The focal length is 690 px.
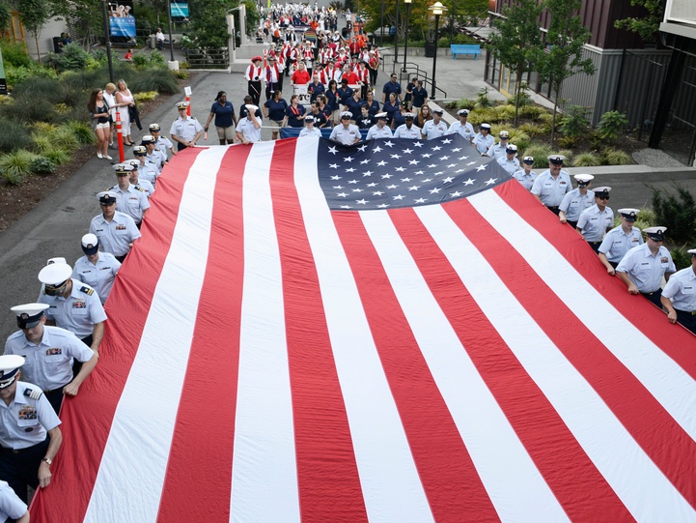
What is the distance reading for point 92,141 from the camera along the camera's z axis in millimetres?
17457

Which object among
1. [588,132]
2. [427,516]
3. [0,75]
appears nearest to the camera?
[427,516]

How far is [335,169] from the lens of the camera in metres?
11.3

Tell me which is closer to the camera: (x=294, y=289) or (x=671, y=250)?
(x=294, y=289)

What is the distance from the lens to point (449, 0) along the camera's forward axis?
40432 mm

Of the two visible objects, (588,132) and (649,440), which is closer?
(649,440)

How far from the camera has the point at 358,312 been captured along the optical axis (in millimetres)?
6982

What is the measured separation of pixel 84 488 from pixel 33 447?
590 millimetres

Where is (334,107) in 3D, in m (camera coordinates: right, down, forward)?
(-0.37, -4.29, 19.22)

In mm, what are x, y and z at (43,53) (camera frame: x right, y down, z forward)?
(-14495, -9922, 33431)

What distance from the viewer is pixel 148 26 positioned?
136 feet

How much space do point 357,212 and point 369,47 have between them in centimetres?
2899

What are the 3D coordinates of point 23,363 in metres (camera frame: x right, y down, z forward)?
(-2.19, 0.69, 4.79)

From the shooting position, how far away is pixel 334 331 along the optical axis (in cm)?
663

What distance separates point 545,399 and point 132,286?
407 cm

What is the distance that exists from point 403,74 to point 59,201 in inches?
742

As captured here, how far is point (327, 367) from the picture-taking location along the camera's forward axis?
603 centimetres

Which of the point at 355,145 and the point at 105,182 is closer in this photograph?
the point at 355,145

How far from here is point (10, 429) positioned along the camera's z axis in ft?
15.6

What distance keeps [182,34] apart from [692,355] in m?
37.0

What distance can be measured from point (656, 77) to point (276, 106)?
11.0 m

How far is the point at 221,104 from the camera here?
14.9 m

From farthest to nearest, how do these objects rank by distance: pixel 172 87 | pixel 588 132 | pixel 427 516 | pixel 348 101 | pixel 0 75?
pixel 172 87
pixel 588 132
pixel 348 101
pixel 0 75
pixel 427 516
